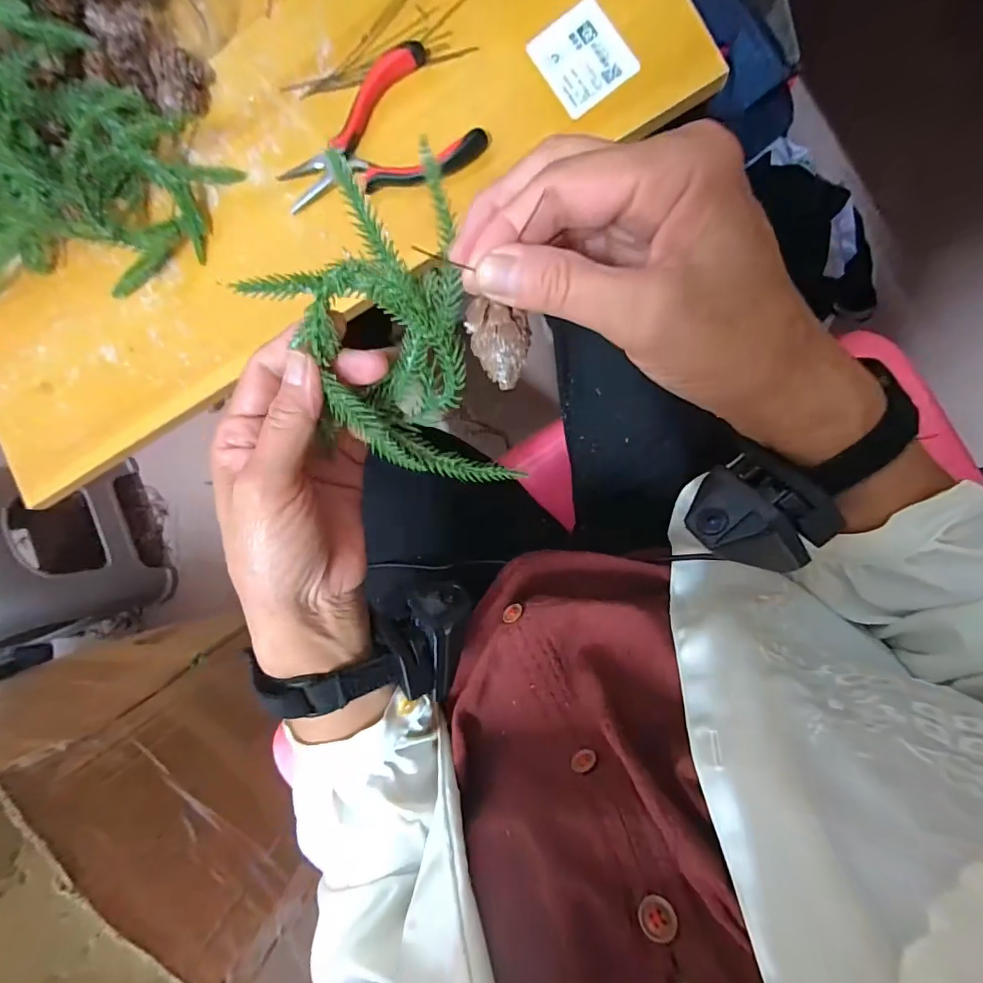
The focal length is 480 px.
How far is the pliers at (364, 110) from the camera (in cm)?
32.3
